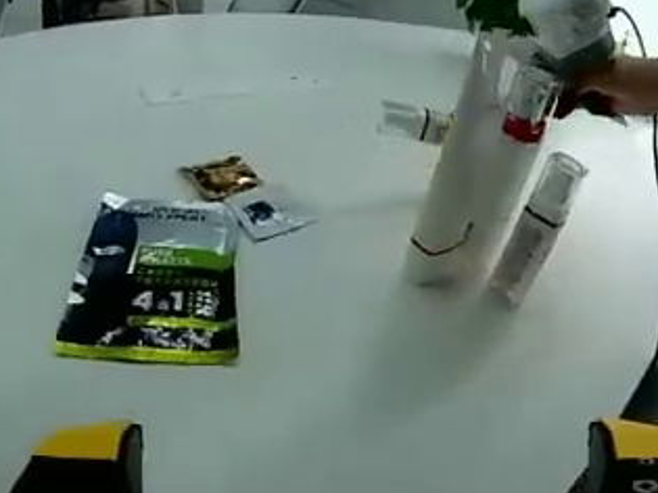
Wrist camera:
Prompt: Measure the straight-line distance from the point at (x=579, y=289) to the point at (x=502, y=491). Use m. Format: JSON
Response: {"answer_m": 0.229}

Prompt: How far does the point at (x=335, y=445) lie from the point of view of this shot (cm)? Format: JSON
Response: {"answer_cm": 21.9}

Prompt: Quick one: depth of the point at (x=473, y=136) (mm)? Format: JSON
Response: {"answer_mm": 254}

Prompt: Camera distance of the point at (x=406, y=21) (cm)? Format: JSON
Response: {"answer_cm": 289.0}

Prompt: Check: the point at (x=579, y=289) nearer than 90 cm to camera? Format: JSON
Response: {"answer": true}

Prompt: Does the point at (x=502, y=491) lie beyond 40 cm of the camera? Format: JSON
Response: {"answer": false}

